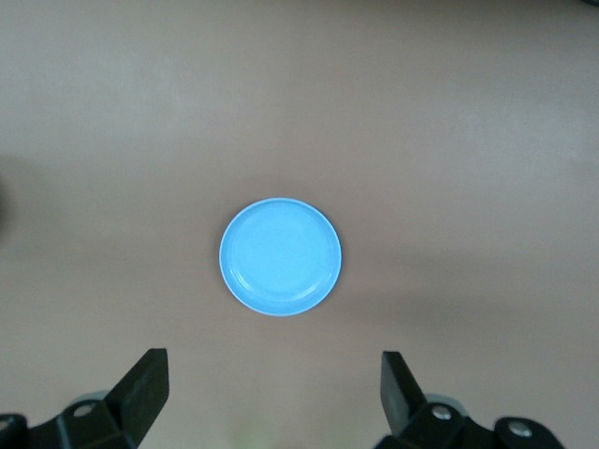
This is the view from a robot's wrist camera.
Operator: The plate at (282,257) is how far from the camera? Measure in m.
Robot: 0.607 m
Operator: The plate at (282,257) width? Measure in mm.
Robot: 201 mm
